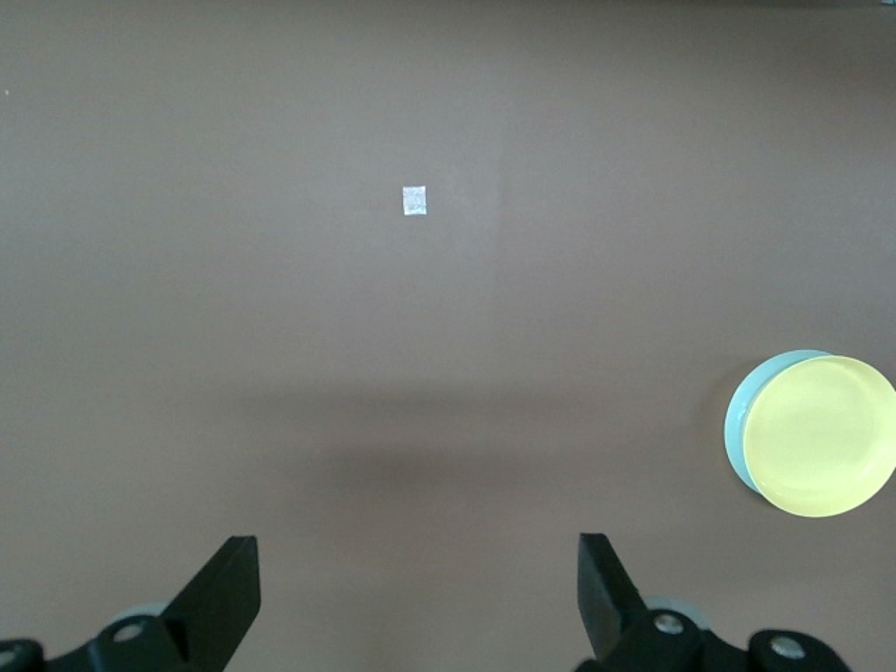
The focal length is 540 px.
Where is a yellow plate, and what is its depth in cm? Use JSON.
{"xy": [819, 430], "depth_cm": 61.2}
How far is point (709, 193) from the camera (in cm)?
59.0
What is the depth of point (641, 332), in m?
0.605
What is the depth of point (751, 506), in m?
0.638
